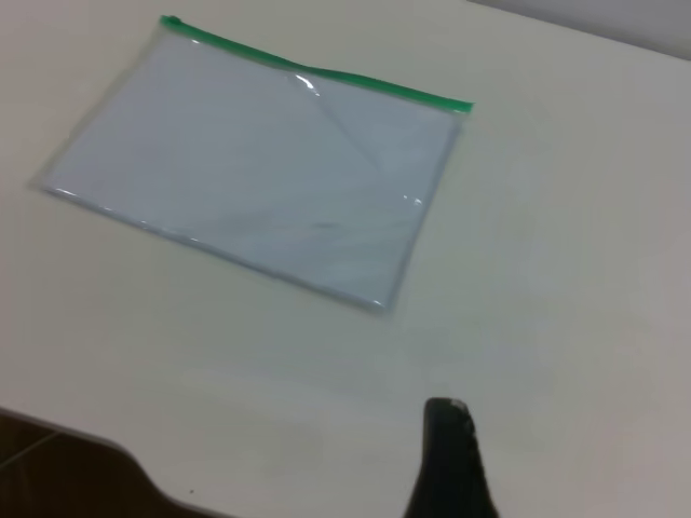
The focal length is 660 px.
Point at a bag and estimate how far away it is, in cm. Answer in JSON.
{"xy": [260, 174], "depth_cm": 58.0}
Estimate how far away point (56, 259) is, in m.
0.519
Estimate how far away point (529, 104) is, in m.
0.655
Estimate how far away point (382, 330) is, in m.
0.511
